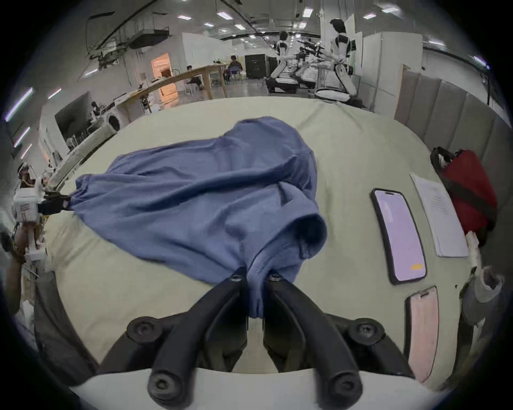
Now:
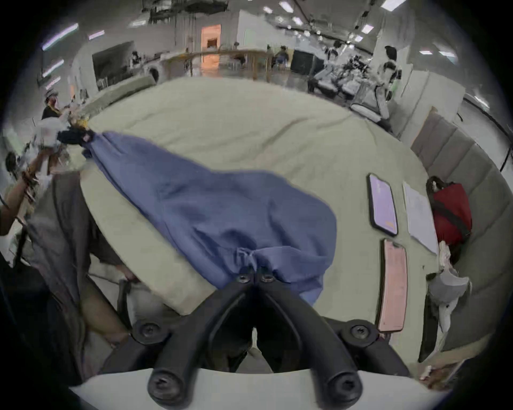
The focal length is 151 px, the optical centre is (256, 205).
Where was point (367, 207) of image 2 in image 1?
[383, 255]
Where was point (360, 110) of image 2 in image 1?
[326, 95]
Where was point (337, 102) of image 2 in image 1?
[301, 95]
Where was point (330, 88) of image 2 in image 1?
[290, 82]
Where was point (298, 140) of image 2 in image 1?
hidden
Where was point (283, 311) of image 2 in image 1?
on the gripper
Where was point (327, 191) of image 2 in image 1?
[318, 262]
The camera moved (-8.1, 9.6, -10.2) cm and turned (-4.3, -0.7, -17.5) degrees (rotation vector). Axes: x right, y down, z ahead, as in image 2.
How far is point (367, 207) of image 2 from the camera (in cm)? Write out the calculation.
Same point in image 1: (383, 255)
Lens distortion: too large to triangulate
Estimated depth ≈ 25.0 cm
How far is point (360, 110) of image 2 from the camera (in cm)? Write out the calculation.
Same point in image 1: (326, 95)
Lens distortion: too large to triangulate
Estimated depth ≈ 155.6 cm
